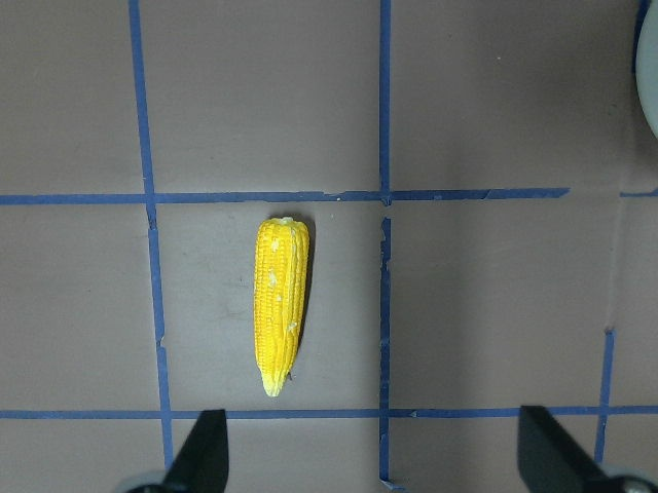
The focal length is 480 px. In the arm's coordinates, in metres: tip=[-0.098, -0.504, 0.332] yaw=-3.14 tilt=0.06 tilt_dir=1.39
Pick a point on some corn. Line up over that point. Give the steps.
Corn: at (282, 241)
Spot straight below the gripper: (347, 249)
Error right in the image ≈ -0.063 m
Error up in the image ≈ 0.014 m
Image right, in the arm's axes = (cos(yaw), sin(yaw)) = (cos(-3.14), sin(-3.14)) = (-1.000, -0.002)
Image up, in the arm's axes = (-sin(yaw), cos(yaw)) = (0.002, -1.000)
Move = error right × image right + error up × image up = -0.063 × (-1.000, -0.002) + 0.014 × (0.002, -1.000) = (0.063, -0.014) m
Goal = tip + move = (-0.098, -0.504) + (0.063, -0.014) = (-0.035, -0.518) m
Length of the move = √(0.063² + (-0.014)²) = 0.065 m
Lined up before moving (within 0.02 m)? 0.065 ≥ 0.02, so no
